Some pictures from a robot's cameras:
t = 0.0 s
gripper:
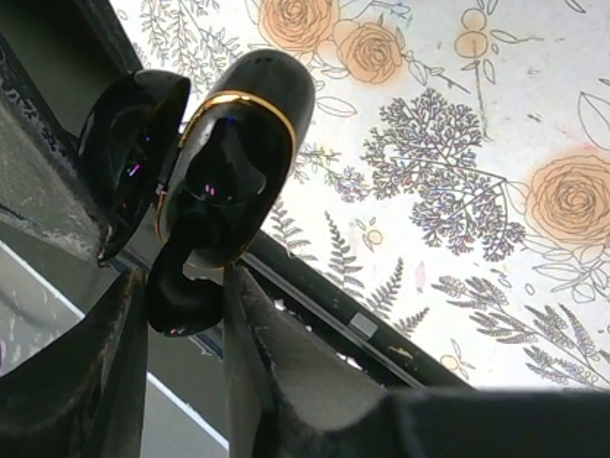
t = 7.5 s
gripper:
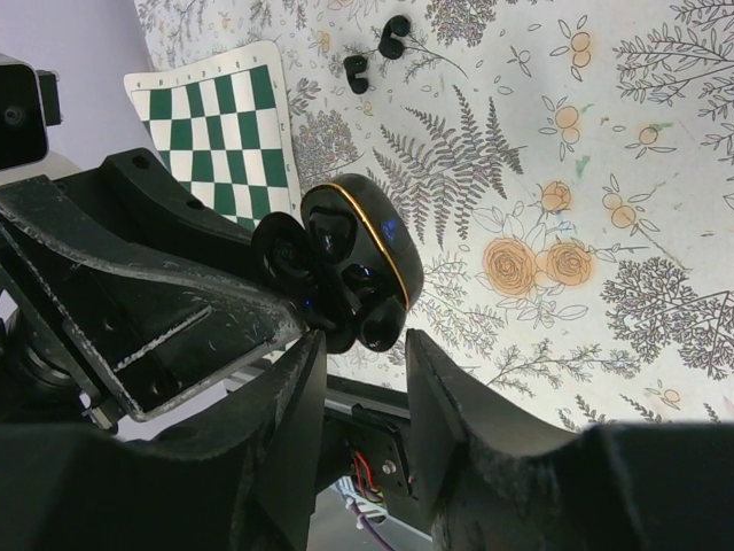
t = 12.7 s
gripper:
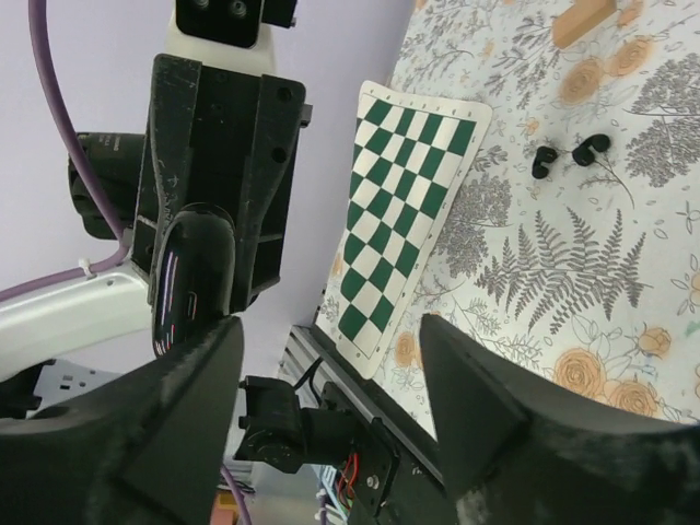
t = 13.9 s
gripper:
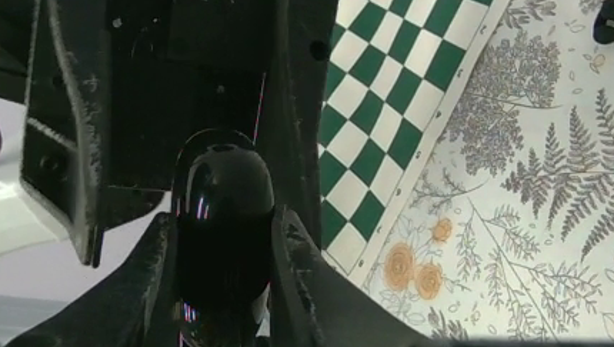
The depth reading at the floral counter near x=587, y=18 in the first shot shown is 25.5 cm.
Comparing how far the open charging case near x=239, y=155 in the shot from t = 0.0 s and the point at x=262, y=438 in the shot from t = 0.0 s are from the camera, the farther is the open charging case near x=239, y=155 in the shot from t = 0.0 s.
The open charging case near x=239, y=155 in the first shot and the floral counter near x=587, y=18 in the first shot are 18.8 cm apart.
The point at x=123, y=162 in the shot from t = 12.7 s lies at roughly 28.6 cm from the camera.
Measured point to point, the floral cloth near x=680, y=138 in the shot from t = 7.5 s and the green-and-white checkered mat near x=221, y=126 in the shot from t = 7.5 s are 44.3 cm apart.
